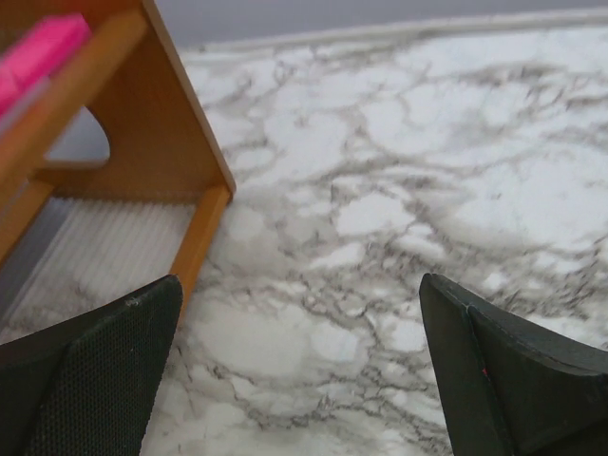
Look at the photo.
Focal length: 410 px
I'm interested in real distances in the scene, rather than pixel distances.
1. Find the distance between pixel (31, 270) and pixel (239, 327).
181 millimeters
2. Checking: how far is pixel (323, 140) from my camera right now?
370 millimeters
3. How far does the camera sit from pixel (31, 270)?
325 millimeters
